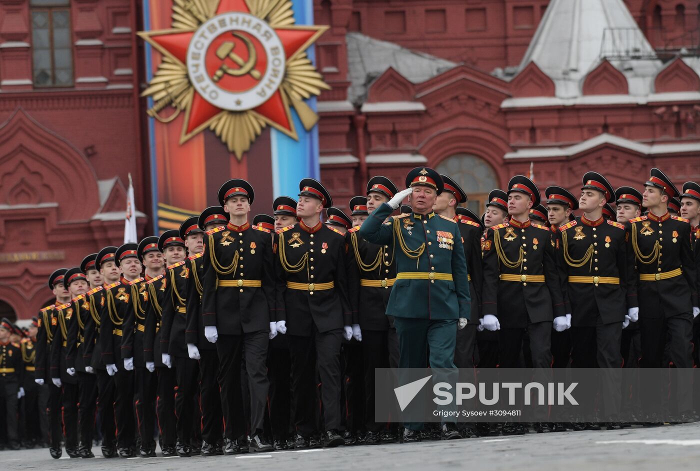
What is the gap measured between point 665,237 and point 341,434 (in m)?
3.04

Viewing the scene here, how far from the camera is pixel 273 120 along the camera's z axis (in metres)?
39.7

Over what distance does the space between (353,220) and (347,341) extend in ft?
6.99

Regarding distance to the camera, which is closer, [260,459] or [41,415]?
[260,459]

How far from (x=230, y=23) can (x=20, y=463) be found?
18878 millimetres

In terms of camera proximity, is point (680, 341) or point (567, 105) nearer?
point (680, 341)

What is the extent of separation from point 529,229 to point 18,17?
83.2ft

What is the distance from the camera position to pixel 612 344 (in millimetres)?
17500

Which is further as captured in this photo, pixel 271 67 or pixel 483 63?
pixel 483 63

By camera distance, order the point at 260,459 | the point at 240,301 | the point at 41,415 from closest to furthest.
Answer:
the point at 260,459 → the point at 240,301 → the point at 41,415

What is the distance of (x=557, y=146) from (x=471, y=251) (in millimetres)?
25603

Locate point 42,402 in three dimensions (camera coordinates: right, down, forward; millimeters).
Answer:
(-3977, 2155, 32219)

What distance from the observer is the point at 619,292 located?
17687mm

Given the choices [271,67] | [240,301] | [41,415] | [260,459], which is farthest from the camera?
[271,67]

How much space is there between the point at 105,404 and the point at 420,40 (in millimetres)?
26269

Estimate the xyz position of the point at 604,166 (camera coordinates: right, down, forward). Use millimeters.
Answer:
(4277, -1165, 41937)

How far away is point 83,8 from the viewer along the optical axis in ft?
139

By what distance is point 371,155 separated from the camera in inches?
1678

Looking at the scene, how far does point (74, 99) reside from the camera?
139 feet

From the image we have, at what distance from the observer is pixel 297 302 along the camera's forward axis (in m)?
16.5

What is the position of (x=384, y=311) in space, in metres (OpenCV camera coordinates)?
(0.24, 0.51, 16.91)

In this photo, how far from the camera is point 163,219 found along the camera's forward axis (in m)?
39.7

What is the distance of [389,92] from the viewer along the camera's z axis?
4266 cm
